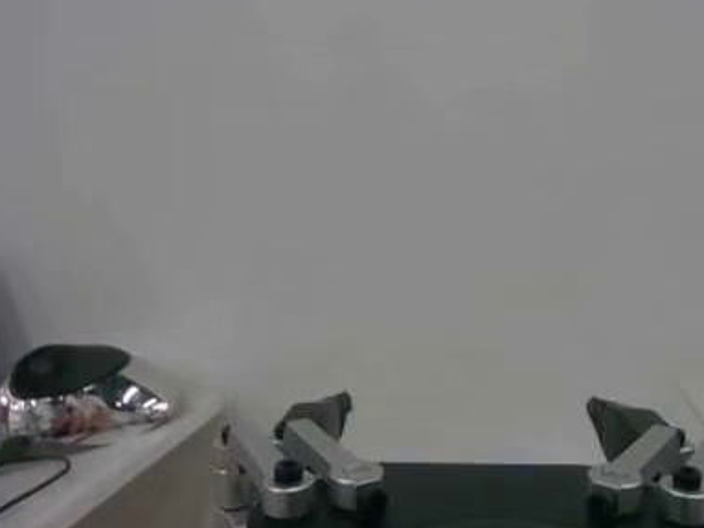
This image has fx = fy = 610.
distance camera the spot at (142,519)
I need it in cm.
74.4cm

Please report the distance between the lens and the spot at (50,503). I need it in cm.
49.3cm

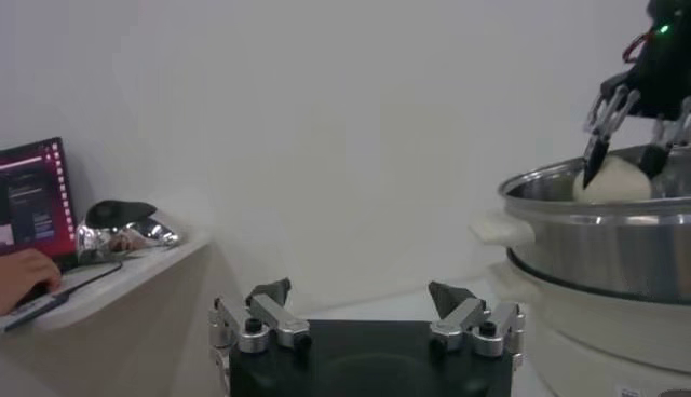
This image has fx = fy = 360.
distance camera the spot at (297,224)
I need it in cm.
68.2cm

Please report the distance between the lens and the spot at (542,151). I need it in cm.
63.8cm

